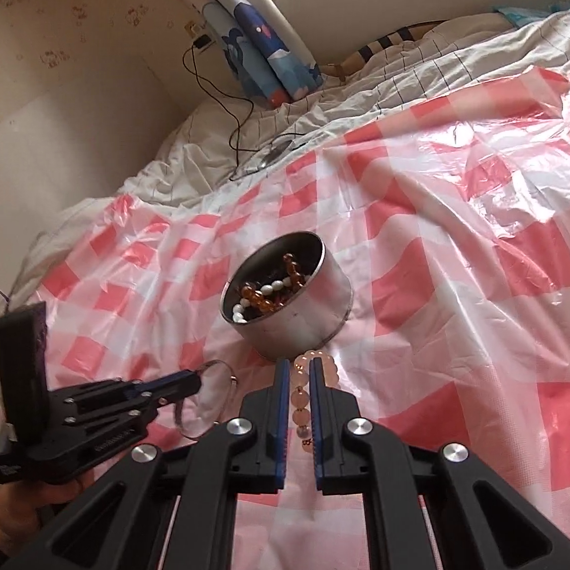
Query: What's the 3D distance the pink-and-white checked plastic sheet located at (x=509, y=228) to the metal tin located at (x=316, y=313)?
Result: approx. 151 millimetres
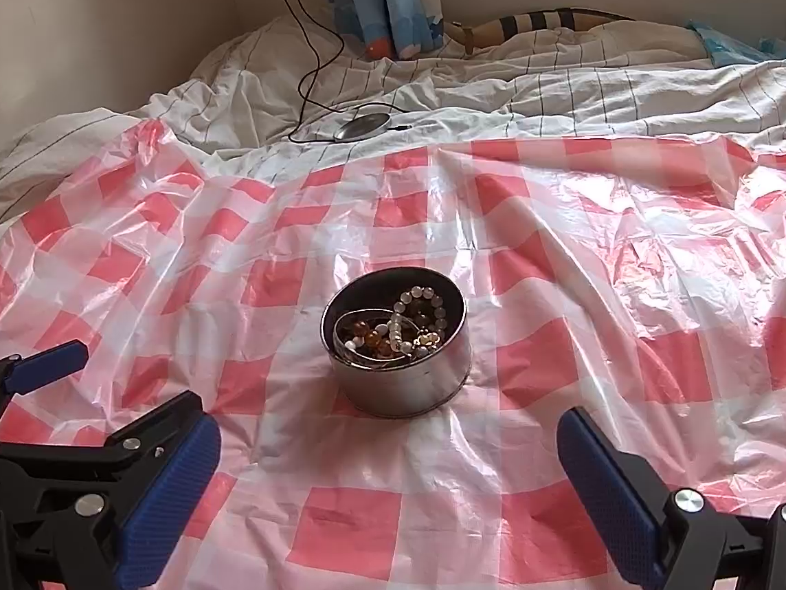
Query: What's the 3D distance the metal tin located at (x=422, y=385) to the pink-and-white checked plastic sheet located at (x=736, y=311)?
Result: approx. 241 millimetres
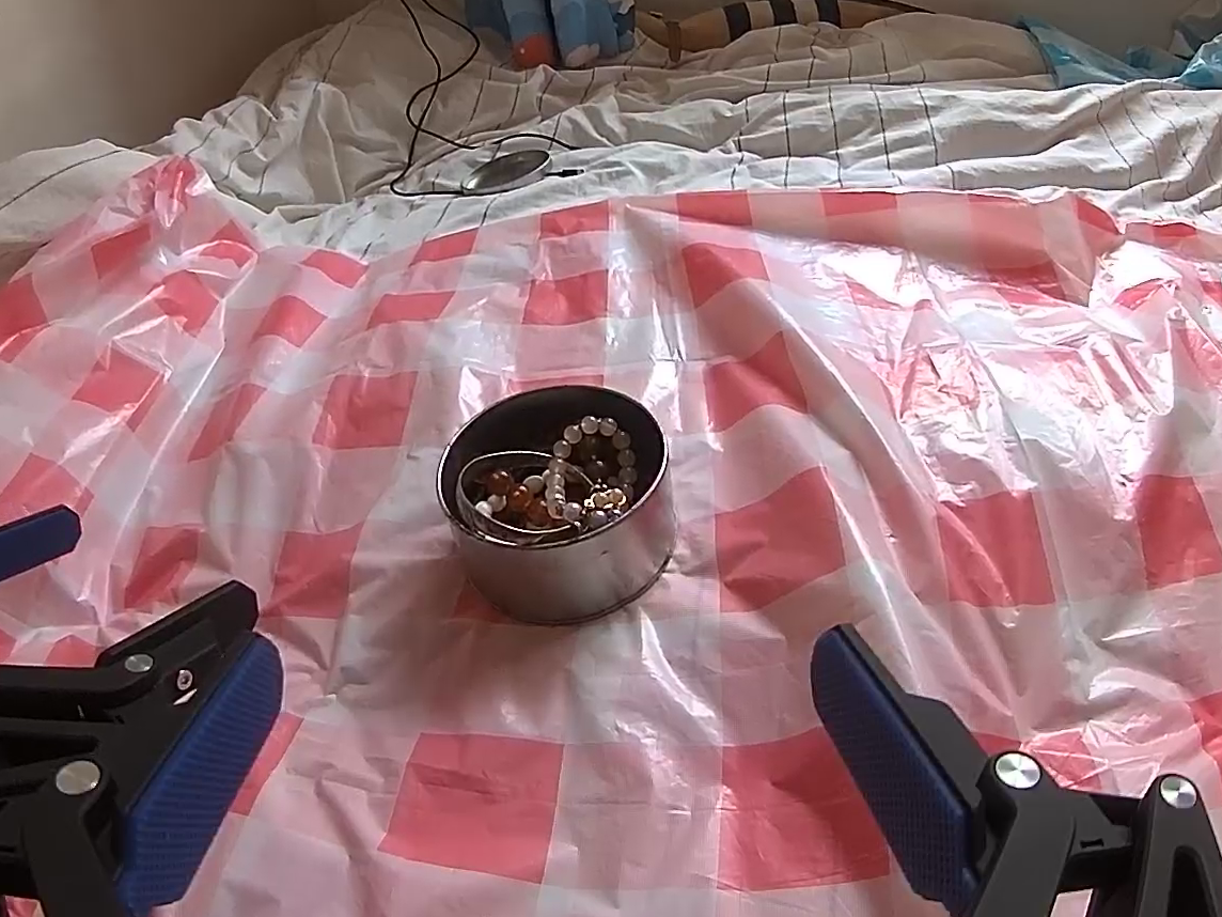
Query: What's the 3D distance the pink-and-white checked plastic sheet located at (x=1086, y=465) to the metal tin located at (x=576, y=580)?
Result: approx. 246 millimetres
